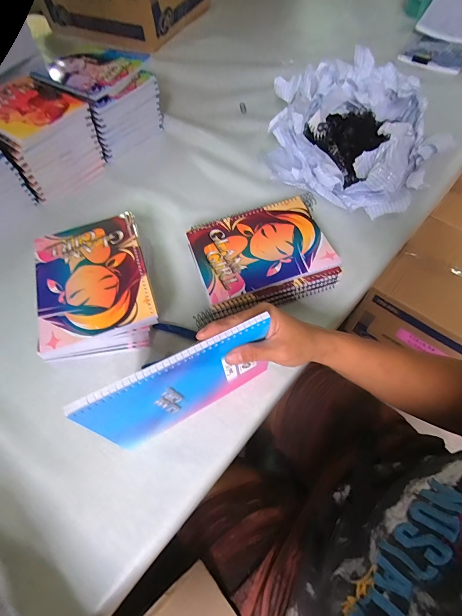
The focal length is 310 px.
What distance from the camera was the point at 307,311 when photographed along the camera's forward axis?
46.0 cm

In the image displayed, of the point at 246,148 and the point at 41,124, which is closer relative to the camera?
the point at 41,124

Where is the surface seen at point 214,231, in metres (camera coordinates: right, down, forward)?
(-0.026, -0.121, 0.489)

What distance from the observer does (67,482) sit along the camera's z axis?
0.37 metres

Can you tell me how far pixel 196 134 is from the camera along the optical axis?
2.265 feet

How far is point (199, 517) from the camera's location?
0.45m

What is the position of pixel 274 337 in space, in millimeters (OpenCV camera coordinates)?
(44, 30, 313)

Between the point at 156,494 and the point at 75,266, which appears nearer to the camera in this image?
the point at 156,494

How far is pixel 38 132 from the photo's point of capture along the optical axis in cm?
53.9

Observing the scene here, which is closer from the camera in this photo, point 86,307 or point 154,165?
point 86,307

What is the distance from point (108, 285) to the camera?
1.369ft

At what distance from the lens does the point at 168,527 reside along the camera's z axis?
0.34 meters

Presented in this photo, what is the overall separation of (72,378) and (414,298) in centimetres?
85.1

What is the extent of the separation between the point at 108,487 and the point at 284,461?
29.0 cm

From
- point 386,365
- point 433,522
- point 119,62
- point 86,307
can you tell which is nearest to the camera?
point 433,522

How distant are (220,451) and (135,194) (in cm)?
51.0

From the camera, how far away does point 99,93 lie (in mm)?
592

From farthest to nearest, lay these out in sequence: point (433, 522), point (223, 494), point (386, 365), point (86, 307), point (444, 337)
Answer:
point (444, 337), point (223, 494), point (86, 307), point (386, 365), point (433, 522)

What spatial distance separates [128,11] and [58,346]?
3.197 ft

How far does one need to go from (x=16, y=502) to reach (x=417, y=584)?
401 millimetres

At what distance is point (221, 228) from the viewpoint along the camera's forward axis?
49.2 cm

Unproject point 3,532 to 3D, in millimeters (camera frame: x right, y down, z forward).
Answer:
(-251, 248, 343)
